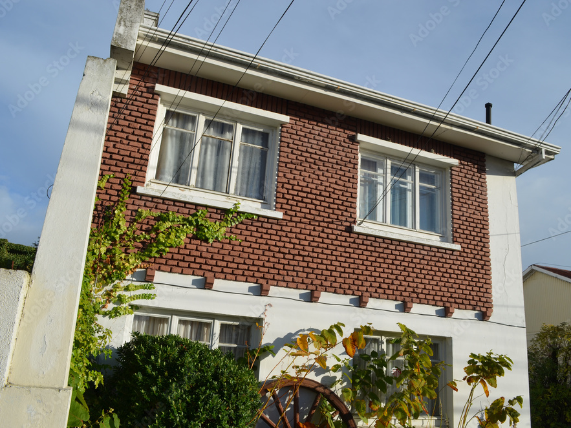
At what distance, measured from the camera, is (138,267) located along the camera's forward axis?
682 cm

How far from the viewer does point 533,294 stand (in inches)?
905

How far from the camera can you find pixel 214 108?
310 inches

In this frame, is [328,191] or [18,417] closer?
[18,417]

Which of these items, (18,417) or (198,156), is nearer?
(18,417)

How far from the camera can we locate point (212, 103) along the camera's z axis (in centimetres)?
777

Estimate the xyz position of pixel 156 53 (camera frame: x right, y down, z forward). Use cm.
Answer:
(-184, -230, 738)

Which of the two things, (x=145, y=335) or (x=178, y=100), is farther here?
(x=178, y=100)

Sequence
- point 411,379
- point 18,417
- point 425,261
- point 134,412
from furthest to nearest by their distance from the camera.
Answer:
point 425,261
point 411,379
point 134,412
point 18,417

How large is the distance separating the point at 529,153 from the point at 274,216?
5174 mm

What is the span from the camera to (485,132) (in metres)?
9.04

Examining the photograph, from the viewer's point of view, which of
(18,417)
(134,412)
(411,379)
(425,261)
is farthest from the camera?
(425,261)

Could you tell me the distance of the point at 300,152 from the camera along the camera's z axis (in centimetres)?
818

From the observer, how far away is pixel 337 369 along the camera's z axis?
7257mm

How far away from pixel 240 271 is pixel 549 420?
11487 millimetres

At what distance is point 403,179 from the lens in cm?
907

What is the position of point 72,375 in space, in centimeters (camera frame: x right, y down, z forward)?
(-222, 169, 540)

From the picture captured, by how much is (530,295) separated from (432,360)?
17268 millimetres

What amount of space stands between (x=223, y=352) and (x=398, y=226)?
3652mm

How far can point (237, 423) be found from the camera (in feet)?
17.7

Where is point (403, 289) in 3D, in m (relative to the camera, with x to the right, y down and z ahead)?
(1.91, 1.21, 8.22)

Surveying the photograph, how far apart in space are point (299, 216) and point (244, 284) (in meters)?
1.38

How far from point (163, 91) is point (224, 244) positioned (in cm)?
242
